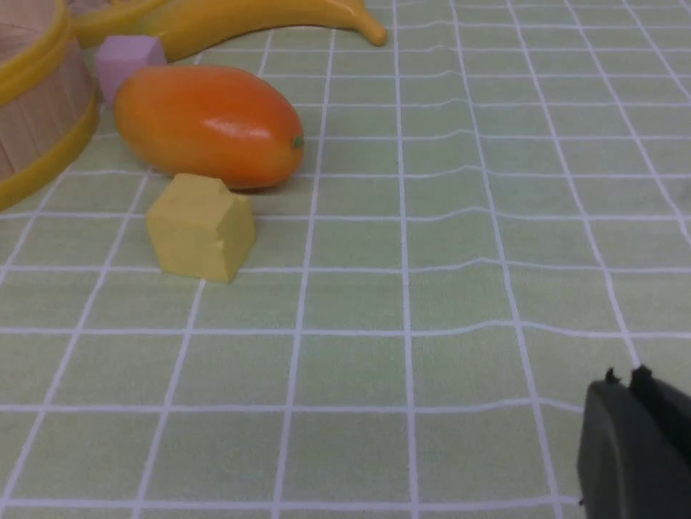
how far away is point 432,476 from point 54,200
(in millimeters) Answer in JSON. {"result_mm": 260}
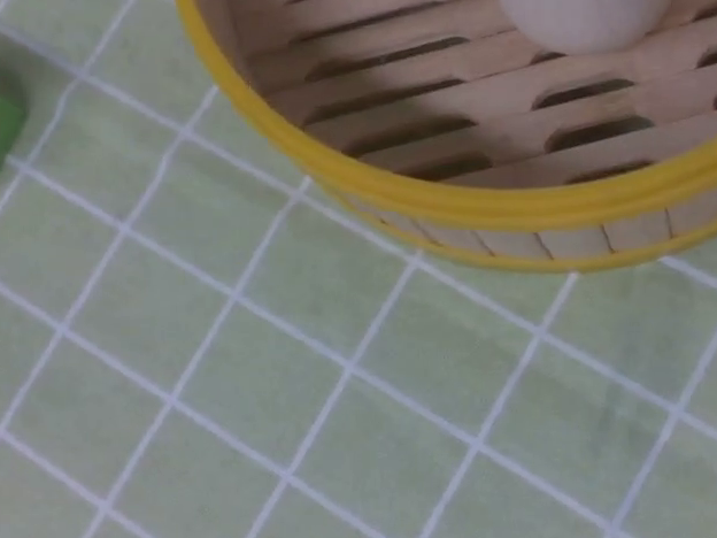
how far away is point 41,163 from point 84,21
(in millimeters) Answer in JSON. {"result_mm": 56}
